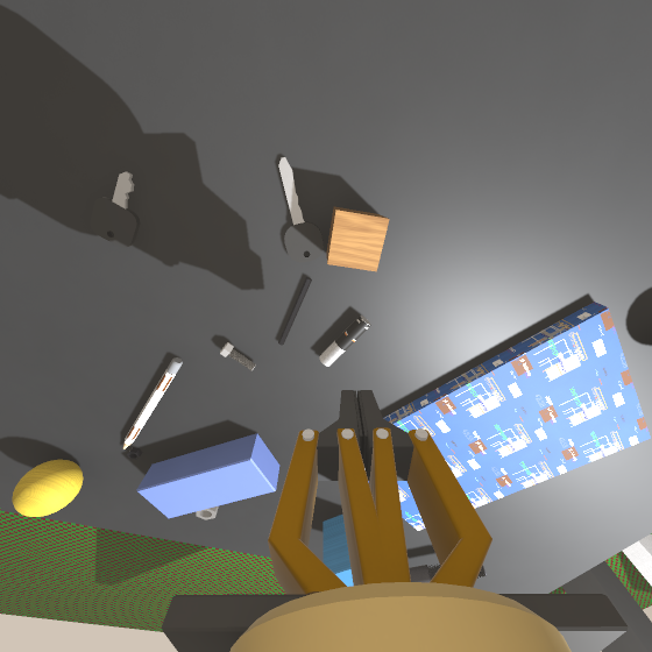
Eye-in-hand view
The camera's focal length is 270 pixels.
Operator: Compare the key at (300, 229) with the book at (531, 411): which one is closer to the camera?
Robot: key
Operator: Camera-to-bolt at (236, 355) range, in millimetres? Number only.
Robot: 194
Operator: Tell me how far it is between the book at (531, 411) and the bolt at (236, 355). In millimetres, please. Number only.
Robot: 237
